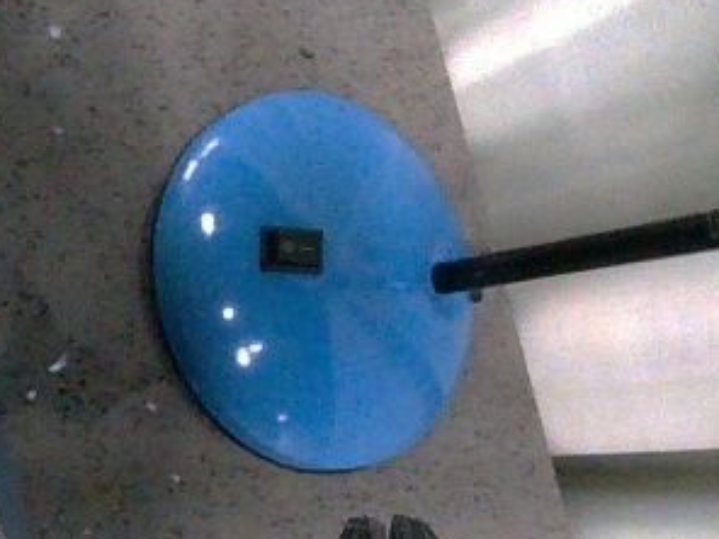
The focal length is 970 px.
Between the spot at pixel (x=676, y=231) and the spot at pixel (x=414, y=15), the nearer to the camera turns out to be the spot at pixel (x=676, y=231).
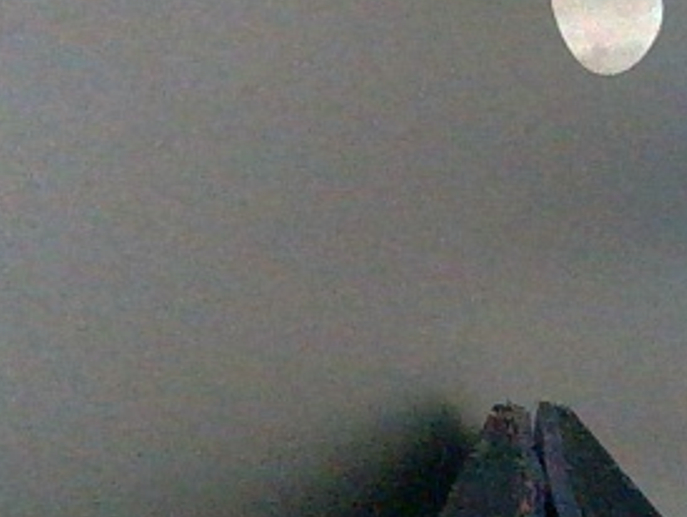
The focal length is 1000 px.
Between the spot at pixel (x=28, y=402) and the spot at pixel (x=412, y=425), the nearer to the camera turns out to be the spot at pixel (x=28, y=402).
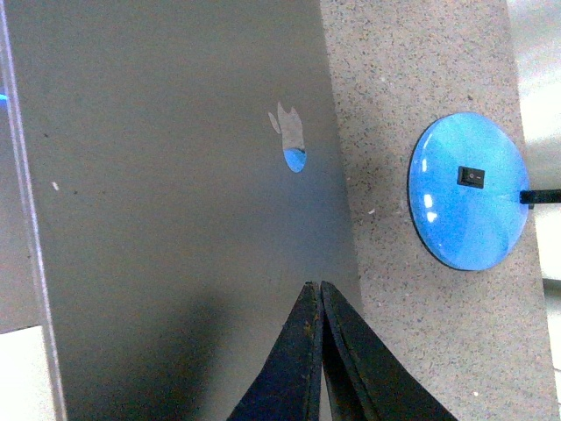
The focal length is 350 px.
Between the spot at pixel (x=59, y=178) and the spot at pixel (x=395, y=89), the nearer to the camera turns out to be the spot at pixel (x=59, y=178).
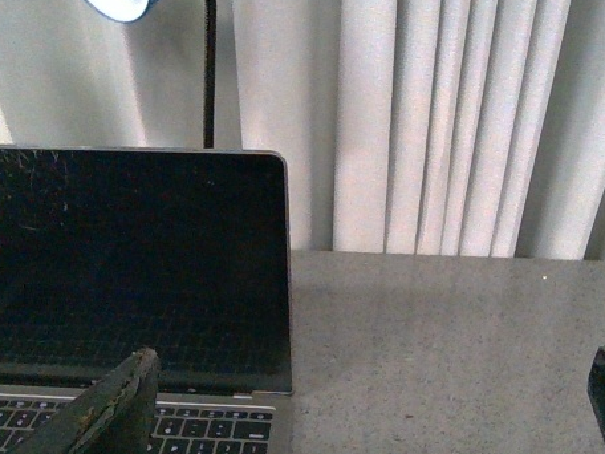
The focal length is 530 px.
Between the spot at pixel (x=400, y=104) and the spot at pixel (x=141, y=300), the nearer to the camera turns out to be the spot at pixel (x=141, y=300).
